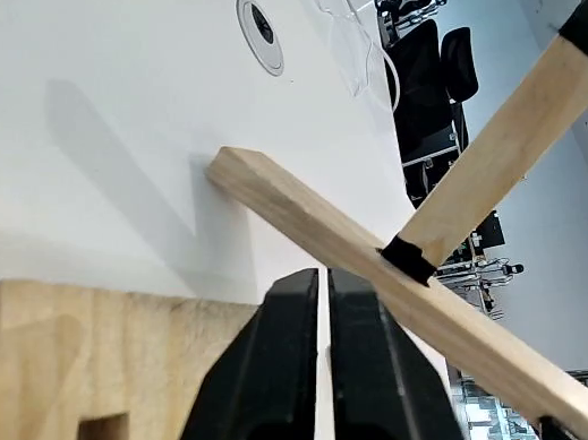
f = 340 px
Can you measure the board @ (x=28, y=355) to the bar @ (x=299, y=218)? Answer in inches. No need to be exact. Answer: 4 inches
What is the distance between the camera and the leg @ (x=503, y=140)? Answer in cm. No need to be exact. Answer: 15 centimeters
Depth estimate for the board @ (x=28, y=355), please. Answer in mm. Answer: 84 millimeters
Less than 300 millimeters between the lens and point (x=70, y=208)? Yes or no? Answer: yes
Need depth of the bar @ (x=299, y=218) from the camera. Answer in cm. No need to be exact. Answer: 17 centimeters
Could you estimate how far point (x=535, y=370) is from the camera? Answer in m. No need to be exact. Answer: 0.16 meters
